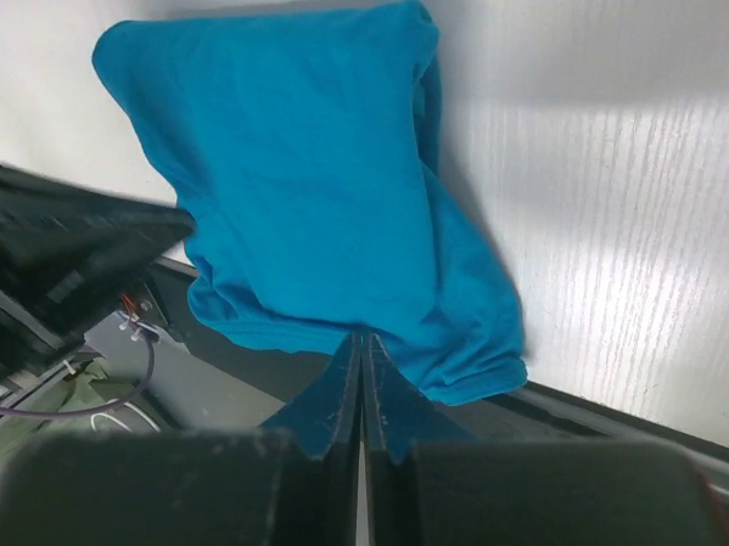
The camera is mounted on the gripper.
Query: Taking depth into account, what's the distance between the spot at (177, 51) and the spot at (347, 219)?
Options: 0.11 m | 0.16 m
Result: 0.11 m
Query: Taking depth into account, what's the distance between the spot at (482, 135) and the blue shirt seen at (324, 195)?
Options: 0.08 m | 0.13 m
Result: 0.08 m
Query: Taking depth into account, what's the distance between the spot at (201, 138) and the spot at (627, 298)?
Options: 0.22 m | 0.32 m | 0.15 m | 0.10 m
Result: 0.22 m
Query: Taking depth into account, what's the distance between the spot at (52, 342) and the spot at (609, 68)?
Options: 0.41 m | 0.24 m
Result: 0.24 m
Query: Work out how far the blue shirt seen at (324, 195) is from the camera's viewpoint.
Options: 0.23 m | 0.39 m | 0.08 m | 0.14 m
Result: 0.23 m
